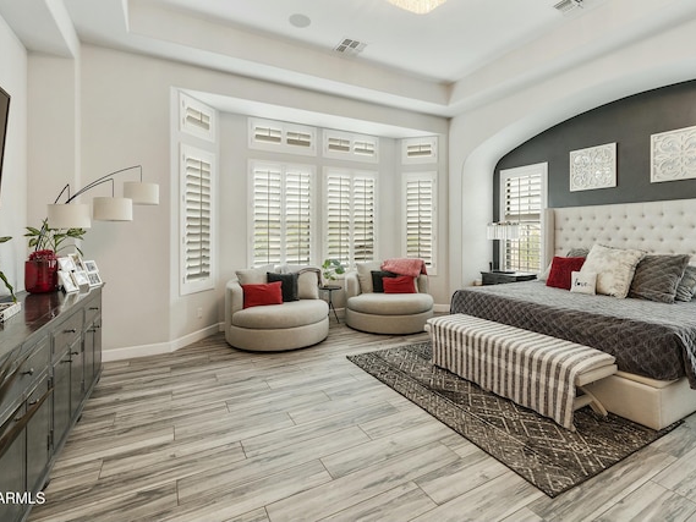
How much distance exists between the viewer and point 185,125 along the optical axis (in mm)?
4182

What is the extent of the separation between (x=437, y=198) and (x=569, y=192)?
1.82 m

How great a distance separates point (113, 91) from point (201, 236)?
67.1 inches

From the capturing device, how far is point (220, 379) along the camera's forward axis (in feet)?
11.0

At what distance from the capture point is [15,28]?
9.62ft

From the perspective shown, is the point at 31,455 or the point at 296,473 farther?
the point at 296,473

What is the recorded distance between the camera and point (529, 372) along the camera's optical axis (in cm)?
264

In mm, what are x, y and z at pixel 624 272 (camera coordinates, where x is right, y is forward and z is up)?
(2692, 3606, -106)

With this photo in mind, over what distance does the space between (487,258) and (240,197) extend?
4.01m

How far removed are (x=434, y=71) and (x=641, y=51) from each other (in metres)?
2.20

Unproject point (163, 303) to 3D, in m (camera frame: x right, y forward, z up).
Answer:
(-1.99, 3.99, -0.46)

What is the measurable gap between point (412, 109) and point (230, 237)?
322 centimetres

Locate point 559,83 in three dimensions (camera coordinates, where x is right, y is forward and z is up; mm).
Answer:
(2438, 4266, 2045)

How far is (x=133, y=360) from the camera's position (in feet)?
12.4

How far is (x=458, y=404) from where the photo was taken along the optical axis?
9.28 ft

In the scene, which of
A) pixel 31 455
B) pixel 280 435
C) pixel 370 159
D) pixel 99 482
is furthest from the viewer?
pixel 370 159

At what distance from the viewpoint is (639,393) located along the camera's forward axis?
97.4 inches

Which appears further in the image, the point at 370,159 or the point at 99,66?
the point at 370,159

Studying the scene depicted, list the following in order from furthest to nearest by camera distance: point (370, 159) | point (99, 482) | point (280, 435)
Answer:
point (370, 159) > point (280, 435) > point (99, 482)

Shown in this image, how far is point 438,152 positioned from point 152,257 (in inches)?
173

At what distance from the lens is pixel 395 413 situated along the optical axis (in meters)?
2.70

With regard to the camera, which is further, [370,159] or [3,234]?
[370,159]

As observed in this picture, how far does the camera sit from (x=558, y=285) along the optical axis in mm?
4114
